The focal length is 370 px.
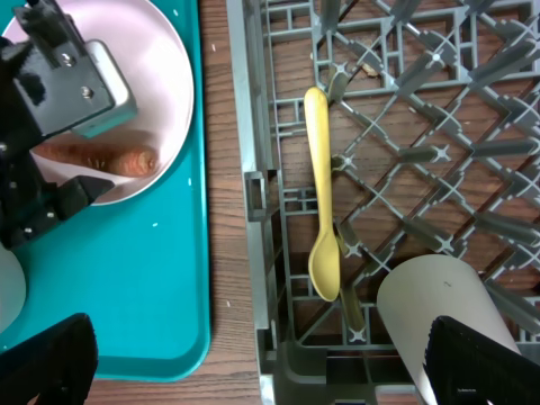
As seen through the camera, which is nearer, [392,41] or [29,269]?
[392,41]

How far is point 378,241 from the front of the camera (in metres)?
0.304

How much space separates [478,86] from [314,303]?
0.207 m

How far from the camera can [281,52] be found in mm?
293

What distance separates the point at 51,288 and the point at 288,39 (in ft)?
1.040

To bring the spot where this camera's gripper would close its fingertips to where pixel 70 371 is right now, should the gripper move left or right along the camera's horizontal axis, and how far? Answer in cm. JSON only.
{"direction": "left", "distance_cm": 4.3}

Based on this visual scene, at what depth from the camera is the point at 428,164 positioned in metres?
0.288

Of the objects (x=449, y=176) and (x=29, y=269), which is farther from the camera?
(x=29, y=269)

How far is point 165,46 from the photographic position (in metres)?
0.302

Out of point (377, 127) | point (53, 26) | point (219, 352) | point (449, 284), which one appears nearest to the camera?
point (53, 26)

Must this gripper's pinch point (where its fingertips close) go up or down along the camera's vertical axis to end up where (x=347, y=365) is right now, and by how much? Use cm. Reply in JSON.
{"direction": "down", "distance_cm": 9.0}

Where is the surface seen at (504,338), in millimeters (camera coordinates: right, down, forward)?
(131, 76, 205)

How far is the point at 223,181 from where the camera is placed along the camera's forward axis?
1.036ft

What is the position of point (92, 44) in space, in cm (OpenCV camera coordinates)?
(-9.6, -8.6, 19.3)

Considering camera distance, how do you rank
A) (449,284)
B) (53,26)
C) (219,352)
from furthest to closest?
(219,352) → (449,284) → (53,26)

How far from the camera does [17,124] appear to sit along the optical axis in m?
0.199

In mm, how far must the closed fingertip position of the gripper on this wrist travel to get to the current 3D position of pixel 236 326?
247

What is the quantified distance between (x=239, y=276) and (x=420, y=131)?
7.56 inches

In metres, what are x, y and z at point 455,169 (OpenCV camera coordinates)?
(0.142, -0.026, 0.283)

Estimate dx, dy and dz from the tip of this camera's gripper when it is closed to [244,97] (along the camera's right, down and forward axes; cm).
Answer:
(-1.2, -9.4, 11.2)

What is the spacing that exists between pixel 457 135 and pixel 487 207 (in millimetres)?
61

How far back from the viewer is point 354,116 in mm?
283

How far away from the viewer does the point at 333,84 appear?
22.8 centimetres

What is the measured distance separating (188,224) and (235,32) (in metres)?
0.174

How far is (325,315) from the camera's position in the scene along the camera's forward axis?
0.985 ft

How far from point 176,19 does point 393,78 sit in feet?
0.607
